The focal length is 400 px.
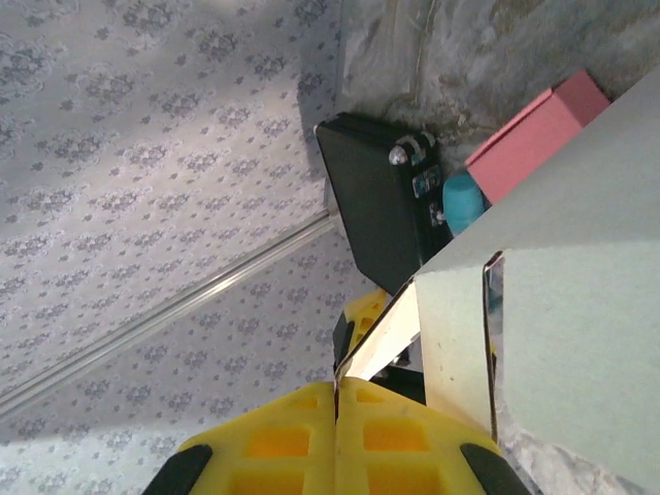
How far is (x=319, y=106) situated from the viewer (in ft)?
2.184

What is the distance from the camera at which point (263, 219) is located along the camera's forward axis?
852mm

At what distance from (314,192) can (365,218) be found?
11.97 inches

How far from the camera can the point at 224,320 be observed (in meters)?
0.900

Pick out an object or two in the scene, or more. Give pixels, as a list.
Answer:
- box panel (578,309)

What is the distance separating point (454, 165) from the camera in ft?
1.568

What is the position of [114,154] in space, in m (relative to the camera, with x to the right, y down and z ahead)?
(-0.273, -0.118, 0.503)

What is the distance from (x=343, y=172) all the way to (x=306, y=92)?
0.146 m

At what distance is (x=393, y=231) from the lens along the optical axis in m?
0.557

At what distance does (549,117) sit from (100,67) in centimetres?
42.8

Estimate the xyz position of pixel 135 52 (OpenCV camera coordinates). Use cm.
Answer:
(-20.6, -20.6, 41.9)

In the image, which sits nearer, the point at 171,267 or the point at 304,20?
the point at 304,20

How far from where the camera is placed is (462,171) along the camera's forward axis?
0.472 m

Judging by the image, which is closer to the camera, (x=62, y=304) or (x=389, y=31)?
(x=389, y=31)

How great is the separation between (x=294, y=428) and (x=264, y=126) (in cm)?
60.4

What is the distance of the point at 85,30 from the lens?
1.232 feet

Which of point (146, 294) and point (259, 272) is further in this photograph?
point (259, 272)

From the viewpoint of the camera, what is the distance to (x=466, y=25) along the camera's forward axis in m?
0.364
